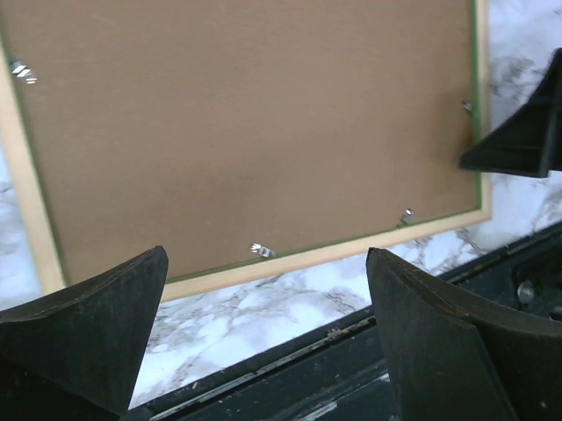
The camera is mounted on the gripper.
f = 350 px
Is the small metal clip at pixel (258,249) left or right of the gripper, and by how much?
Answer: 16 mm left
